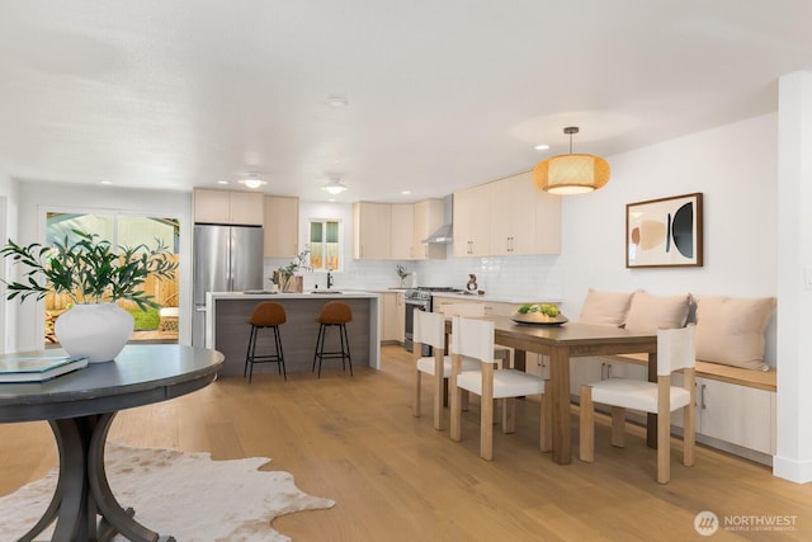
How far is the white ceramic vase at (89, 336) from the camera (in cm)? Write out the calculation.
Endpoints: (54, 330), (133, 330)
Real size: about 33.1 cm
Apparent size = 133 - 54 = 79 px
Focal length: about 520 px
Distance from the camera = focal length * real size / apparent size = 520 * 33.1 / 79 = 217.9 cm
